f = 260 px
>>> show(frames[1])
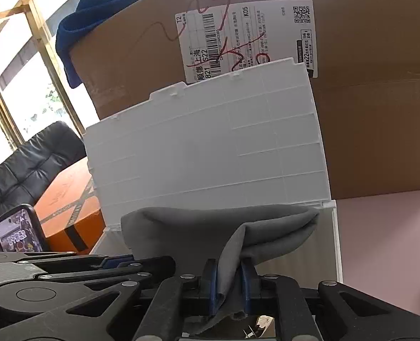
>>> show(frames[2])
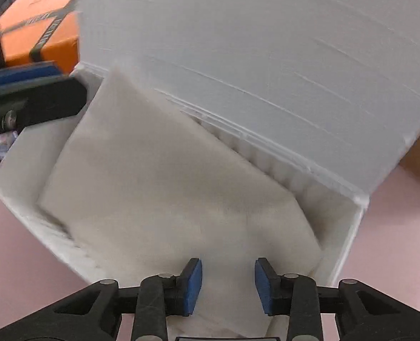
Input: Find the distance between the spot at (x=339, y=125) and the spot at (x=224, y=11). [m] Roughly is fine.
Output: 0.08
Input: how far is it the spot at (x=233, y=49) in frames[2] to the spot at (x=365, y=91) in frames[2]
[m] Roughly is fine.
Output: 0.07
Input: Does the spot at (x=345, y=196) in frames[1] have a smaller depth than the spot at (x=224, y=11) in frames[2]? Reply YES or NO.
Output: NO
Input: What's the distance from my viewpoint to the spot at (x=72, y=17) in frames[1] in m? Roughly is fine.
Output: 0.25
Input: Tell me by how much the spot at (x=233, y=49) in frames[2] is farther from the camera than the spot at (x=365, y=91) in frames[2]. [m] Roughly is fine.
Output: 0.02
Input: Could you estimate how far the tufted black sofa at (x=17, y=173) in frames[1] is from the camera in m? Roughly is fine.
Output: 1.54
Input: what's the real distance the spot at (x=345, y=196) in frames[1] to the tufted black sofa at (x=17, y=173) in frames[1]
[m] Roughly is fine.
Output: 1.99
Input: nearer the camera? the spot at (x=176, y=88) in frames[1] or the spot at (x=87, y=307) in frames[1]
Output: spot at (x=87, y=307) in frames[1]
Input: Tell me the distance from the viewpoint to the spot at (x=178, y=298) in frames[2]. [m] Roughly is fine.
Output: 0.09
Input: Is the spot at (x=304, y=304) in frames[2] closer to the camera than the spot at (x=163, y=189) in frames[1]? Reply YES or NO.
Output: YES
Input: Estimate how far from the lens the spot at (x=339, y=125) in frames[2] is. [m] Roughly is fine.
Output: 0.13
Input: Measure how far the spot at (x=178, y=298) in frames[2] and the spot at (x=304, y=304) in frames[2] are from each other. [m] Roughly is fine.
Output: 0.04
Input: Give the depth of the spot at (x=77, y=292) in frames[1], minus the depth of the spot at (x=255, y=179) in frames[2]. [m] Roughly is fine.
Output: -0.07
